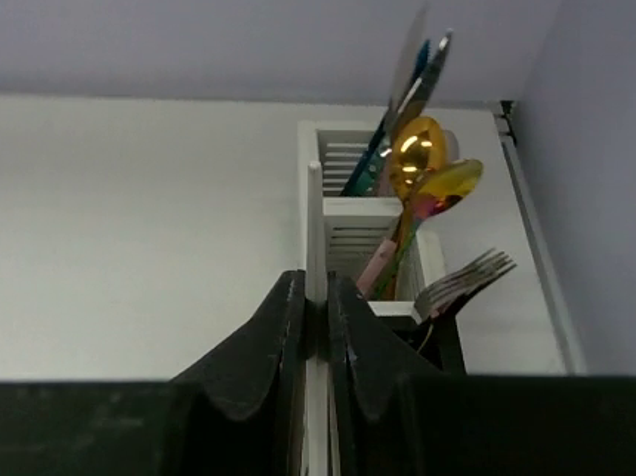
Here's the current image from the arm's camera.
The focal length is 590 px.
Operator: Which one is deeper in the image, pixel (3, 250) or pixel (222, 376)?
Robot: Pixel (3, 250).
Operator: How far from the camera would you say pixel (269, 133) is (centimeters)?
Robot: About 66.4 cm.
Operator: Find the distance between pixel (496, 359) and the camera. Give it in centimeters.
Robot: About 53.5 cm.
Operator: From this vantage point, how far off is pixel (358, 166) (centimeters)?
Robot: About 51.0 cm.
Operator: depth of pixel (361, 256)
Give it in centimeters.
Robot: About 50.2 cm.
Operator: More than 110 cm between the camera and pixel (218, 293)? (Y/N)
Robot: N.
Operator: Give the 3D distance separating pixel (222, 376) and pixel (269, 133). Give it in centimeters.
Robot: About 59.9 cm.
